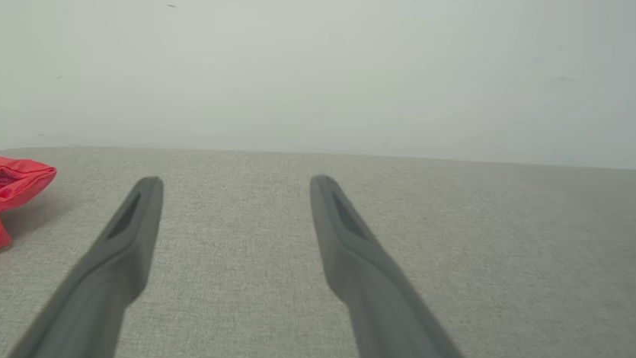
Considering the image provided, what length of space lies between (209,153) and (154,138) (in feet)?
0.803

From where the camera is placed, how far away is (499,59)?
2.164 ft

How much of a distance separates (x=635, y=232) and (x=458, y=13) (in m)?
0.385

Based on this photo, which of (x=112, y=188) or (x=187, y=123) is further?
(x=187, y=123)

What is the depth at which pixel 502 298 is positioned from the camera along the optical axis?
0.295m

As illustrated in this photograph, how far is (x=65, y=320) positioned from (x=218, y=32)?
0.588 m

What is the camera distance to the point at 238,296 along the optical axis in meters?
0.260

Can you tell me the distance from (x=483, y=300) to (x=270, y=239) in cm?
16.2

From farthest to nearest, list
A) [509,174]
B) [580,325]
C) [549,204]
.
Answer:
[509,174]
[549,204]
[580,325]

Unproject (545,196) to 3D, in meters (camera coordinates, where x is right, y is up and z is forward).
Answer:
(0.238, -0.018, 0.440)

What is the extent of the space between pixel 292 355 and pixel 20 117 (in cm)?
67.8

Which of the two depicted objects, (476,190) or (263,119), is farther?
(263,119)

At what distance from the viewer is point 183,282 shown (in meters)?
0.262

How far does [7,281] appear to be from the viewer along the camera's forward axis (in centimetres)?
23.8

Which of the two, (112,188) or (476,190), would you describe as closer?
(112,188)

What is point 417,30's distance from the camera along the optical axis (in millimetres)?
616

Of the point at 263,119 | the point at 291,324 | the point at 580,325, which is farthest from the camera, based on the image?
the point at 263,119

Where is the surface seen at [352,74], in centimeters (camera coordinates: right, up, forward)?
(5.4, 17.6, 63.6)

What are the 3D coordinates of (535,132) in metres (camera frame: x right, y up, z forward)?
(0.385, 0.085, 0.737)

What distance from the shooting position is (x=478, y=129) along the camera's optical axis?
0.719 m

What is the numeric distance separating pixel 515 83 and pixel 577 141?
0.182 meters

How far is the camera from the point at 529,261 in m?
0.334

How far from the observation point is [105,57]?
1.851ft
